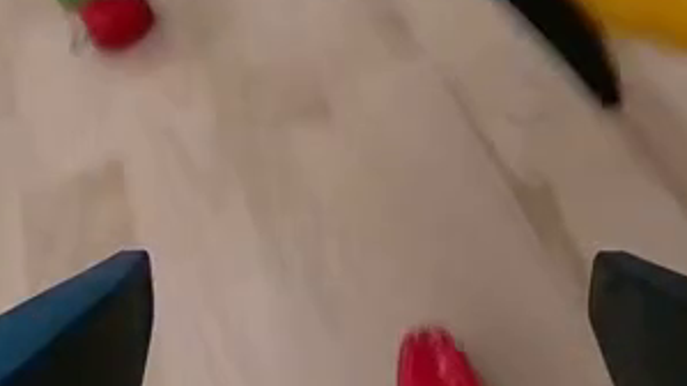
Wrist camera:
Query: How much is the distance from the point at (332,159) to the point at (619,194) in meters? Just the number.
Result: 0.108
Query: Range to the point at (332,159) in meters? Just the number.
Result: 0.300
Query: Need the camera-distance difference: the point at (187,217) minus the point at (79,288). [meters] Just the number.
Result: 0.209
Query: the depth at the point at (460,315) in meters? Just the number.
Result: 0.252
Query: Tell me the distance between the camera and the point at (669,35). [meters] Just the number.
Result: 0.097
